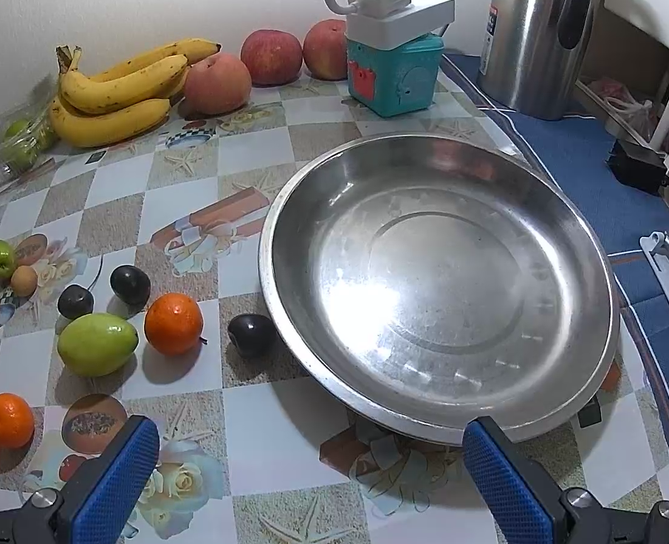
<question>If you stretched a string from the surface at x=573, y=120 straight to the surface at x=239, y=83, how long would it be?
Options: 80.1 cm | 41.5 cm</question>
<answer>41.5 cm</answer>
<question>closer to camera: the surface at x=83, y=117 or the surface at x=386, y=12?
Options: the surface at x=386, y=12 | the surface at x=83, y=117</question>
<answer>the surface at x=386, y=12</answer>
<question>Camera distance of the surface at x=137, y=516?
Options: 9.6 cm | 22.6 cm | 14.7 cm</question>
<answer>14.7 cm</answer>
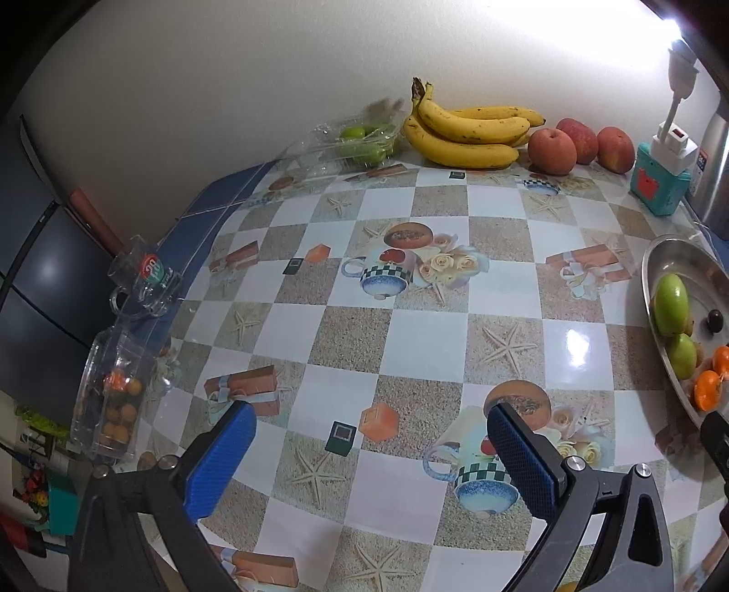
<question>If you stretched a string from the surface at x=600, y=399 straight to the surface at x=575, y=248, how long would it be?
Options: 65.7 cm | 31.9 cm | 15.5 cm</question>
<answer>15.5 cm</answer>
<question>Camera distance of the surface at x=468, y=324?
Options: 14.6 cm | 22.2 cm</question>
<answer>22.2 cm</answer>
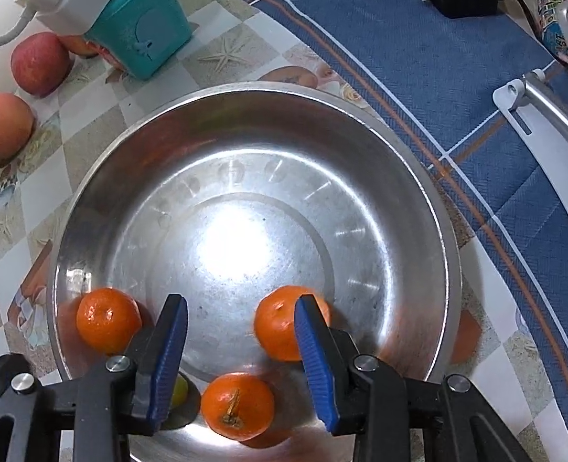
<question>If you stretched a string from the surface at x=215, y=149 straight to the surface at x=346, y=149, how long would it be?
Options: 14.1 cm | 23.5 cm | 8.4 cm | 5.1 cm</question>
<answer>8.4 cm</answer>
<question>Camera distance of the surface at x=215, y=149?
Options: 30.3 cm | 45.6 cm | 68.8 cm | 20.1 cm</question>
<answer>20.1 cm</answer>
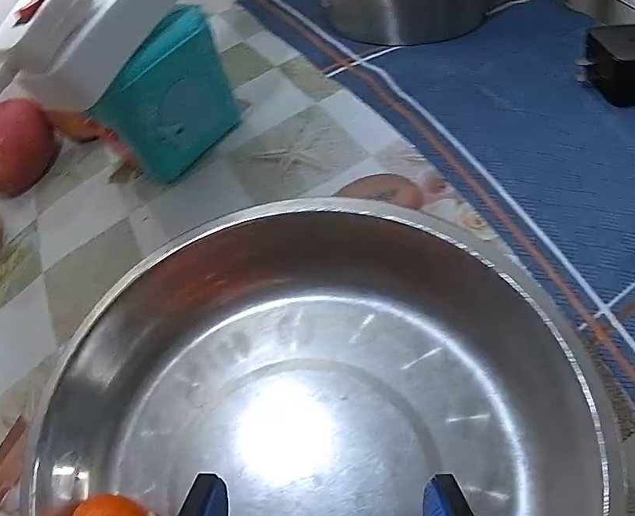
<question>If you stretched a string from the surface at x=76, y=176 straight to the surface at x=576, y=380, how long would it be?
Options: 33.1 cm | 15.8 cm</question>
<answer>33.1 cm</answer>
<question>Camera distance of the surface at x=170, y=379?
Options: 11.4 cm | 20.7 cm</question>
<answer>20.7 cm</answer>
